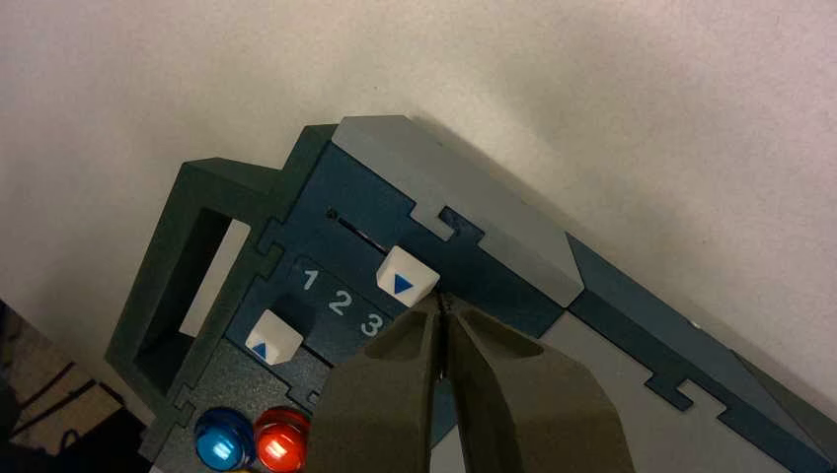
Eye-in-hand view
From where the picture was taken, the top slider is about 6 inches away.
